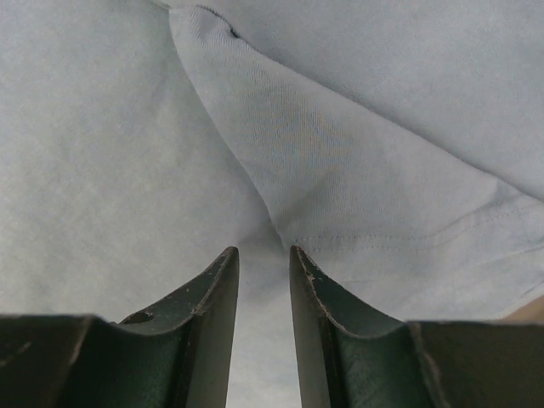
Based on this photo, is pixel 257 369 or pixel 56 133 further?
pixel 257 369

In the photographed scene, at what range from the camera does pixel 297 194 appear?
0.15 meters

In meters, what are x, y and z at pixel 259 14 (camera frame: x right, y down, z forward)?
(-0.004, -0.068, 0.117)

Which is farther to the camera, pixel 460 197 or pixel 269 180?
pixel 460 197

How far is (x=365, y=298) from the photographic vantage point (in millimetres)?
179

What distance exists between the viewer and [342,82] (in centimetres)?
13.3

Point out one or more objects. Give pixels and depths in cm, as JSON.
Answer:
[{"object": "stitched hem", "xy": [408, 247], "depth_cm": 16.9}, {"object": "shirt", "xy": [111, 127], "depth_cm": 12.5}]

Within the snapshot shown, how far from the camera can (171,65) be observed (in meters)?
0.12

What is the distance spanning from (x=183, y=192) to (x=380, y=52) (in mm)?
98

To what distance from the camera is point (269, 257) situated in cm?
16.1

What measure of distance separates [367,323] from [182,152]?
9.7cm

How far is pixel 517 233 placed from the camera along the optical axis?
0.545ft

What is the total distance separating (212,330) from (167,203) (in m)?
0.08

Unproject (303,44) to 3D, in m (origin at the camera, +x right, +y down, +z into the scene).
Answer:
(0.012, -0.061, 0.124)

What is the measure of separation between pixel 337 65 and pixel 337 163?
0.04 meters

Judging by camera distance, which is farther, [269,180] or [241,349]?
[241,349]

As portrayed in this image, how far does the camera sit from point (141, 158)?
0.13m

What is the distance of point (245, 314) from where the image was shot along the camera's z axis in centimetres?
17.2
